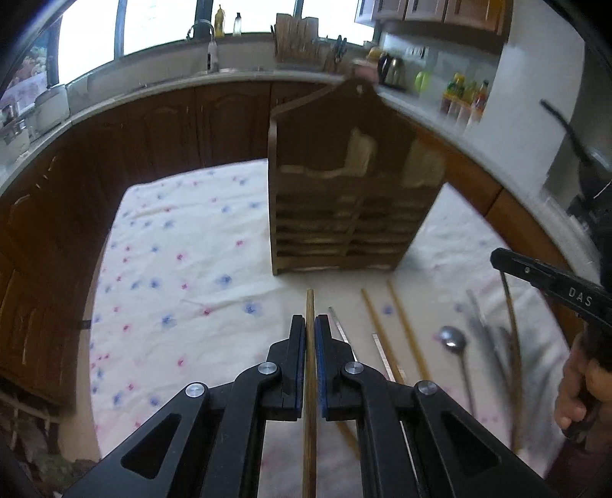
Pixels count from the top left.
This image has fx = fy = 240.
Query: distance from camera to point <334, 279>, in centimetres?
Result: ~24.4 centimetres
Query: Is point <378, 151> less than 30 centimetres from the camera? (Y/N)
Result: Y
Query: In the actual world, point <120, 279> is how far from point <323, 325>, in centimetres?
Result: ~24.6 centimetres
